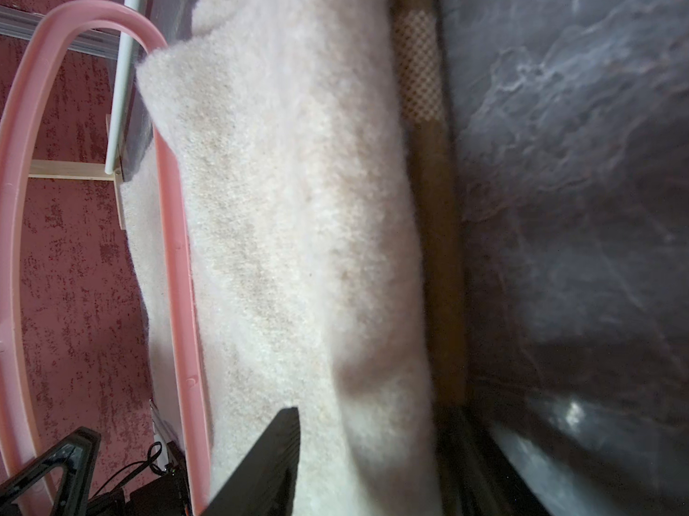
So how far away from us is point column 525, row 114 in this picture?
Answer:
8.1 cm
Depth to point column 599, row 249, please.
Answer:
7.2 cm
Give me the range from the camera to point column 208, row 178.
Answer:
15.2 cm
